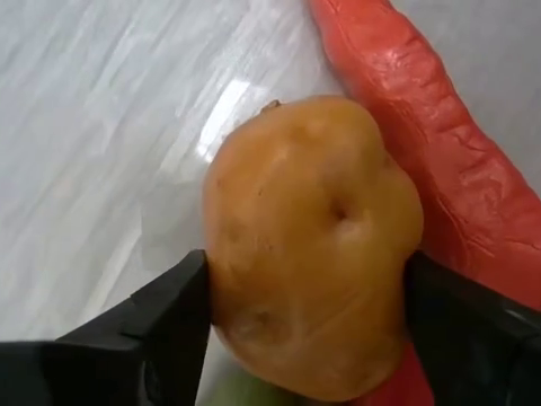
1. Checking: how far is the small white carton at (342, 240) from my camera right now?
no small white carton in this image
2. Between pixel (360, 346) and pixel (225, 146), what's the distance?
2.5 in
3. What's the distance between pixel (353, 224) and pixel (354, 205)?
0.2 in
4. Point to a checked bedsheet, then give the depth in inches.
no checked bedsheet visible
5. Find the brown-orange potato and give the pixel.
(302, 236)
